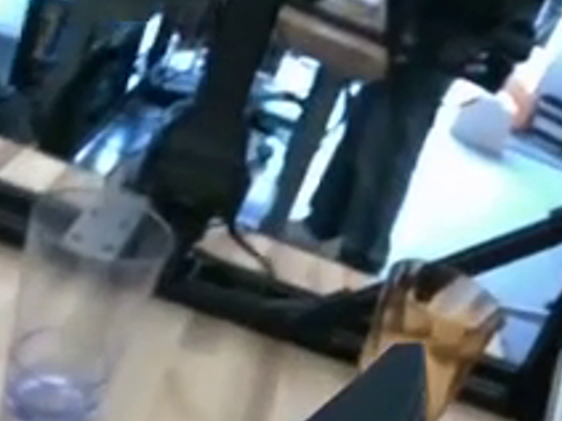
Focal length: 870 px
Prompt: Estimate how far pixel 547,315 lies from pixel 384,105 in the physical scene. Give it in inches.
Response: 61.8 inches.

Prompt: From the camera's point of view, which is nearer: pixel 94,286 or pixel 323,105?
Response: Pixel 94,286.

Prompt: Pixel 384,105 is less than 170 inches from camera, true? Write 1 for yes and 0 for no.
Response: 1

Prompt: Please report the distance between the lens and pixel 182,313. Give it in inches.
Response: 30.8 inches.

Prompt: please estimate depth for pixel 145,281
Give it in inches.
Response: 22.1 inches.

